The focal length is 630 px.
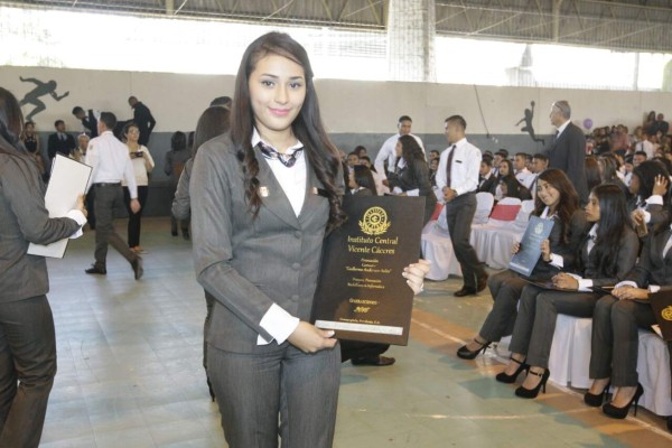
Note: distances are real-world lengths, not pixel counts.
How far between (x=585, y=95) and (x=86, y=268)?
1377cm

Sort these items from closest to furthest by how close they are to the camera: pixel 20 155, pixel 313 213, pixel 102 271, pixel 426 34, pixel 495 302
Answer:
1. pixel 313 213
2. pixel 20 155
3. pixel 495 302
4. pixel 102 271
5. pixel 426 34

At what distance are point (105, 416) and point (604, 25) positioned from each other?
18.3 metres

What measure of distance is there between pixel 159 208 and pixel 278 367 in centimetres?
1093

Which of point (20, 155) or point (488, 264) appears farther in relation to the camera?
point (488, 264)

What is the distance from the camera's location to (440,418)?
11.4ft

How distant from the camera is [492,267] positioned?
7504mm

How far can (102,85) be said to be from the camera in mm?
11688

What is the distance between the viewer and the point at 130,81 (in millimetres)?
11922

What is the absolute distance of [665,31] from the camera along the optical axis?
18.9 m

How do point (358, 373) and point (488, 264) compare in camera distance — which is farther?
point (488, 264)

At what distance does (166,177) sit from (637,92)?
13.0 m

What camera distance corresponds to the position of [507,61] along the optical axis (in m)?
16.9

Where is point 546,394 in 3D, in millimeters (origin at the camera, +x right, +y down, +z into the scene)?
(1277, 1039, 3838)

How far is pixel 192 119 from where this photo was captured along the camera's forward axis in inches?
488

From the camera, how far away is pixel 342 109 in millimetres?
13828

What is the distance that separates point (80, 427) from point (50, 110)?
937 centimetres

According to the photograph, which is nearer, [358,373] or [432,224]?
[358,373]

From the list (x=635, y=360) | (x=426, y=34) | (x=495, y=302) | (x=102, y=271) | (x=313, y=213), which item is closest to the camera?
(x=313, y=213)

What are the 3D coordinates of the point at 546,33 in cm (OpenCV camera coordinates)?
(573, -521, 1722)

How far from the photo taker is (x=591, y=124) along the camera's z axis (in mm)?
16516

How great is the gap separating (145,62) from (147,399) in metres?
10.7

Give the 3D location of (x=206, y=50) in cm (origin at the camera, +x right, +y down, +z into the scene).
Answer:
(-278, -372, 1357)
